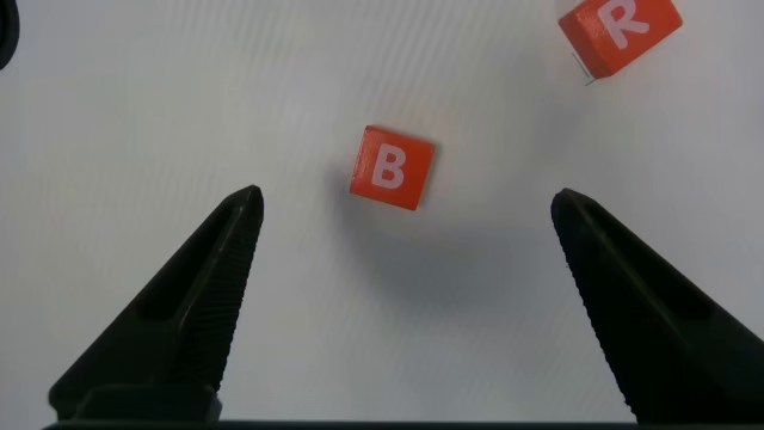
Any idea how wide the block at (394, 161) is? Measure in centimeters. 2.9
